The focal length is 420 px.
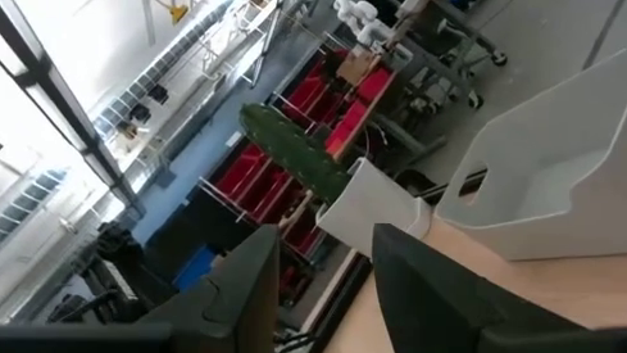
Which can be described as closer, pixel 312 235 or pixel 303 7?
pixel 312 235

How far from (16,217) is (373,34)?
335.9cm

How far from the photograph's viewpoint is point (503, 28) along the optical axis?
4460 mm

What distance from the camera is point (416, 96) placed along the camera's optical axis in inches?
164.31

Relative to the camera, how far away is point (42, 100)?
196.5 cm

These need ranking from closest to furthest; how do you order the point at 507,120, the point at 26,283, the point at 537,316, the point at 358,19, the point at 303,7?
the point at 537,316
the point at 507,120
the point at 358,19
the point at 26,283
the point at 303,7

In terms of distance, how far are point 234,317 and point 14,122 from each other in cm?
356.3

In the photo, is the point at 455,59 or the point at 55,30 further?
the point at 455,59

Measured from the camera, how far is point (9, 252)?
3407mm

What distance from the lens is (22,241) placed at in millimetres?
3485

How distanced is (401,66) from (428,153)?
2.664 feet

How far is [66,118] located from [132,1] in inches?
55.71

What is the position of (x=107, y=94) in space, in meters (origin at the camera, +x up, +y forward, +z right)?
(0.728, 3.542, -1.831)

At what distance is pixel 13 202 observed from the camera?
312.5 cm

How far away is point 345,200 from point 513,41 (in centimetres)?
398.1

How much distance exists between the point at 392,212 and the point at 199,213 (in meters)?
3.631

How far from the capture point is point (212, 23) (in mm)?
3954

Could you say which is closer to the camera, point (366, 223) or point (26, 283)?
point (366, 223)

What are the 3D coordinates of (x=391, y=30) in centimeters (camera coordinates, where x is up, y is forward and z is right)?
(124.9, 357.9, 66.2)

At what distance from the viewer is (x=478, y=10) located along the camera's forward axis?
5.831m

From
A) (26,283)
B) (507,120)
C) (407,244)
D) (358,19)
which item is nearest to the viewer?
(407,244)

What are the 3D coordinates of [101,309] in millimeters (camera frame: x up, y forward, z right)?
(-115, 346, -182)

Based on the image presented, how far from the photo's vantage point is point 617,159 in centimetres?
26.7
